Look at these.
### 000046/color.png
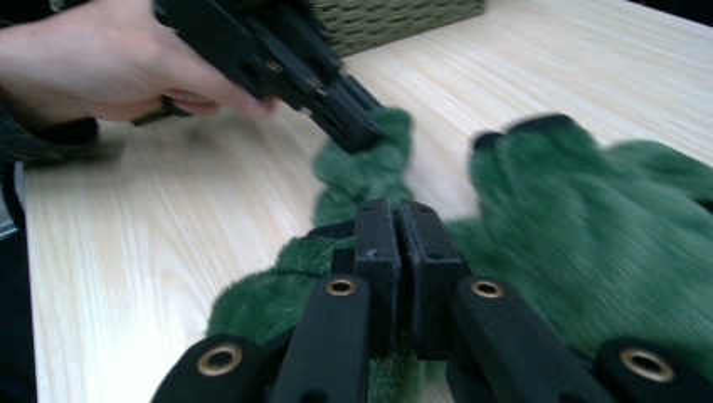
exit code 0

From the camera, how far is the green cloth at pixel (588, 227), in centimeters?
13.8 cm
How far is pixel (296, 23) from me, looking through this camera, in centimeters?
20.4 cm
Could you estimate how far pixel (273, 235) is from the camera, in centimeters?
22.3 cm
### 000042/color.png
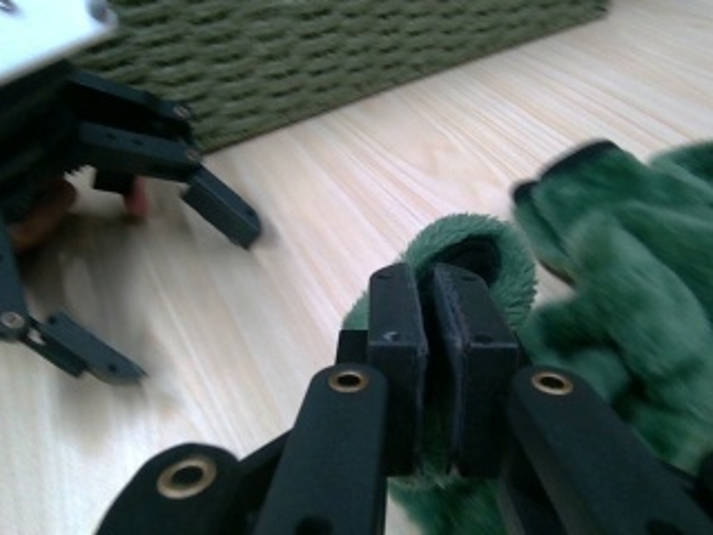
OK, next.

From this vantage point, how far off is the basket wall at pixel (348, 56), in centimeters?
29.9 cm
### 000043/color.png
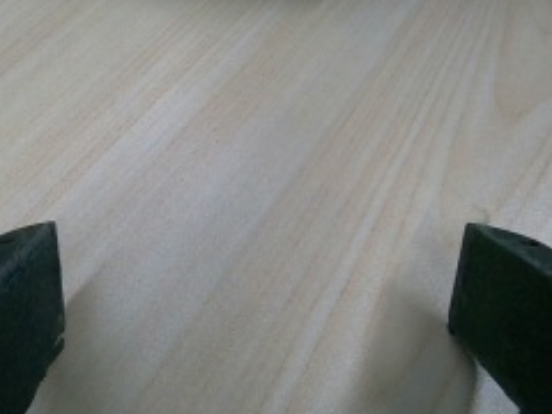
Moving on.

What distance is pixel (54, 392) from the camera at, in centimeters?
9.2 cm
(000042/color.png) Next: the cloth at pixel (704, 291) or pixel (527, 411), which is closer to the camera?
pixel (527, 411)
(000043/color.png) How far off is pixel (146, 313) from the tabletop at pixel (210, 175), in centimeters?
3.7 cm
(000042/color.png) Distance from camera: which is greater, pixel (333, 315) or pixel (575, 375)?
pixel (333, 315)
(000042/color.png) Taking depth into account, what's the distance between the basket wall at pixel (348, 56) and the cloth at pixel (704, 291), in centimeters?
23.4 cm
